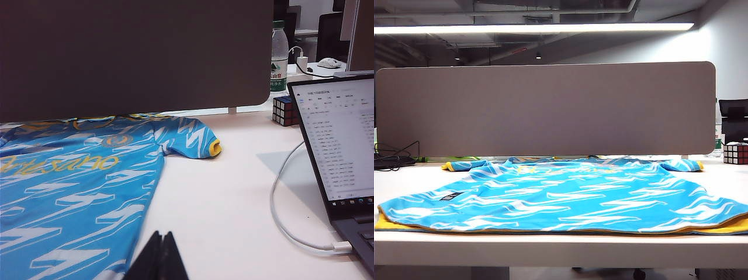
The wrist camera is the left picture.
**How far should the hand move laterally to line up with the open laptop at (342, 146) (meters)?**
0.210m right.

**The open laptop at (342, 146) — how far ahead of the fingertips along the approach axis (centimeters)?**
Approximately 24.6cm.

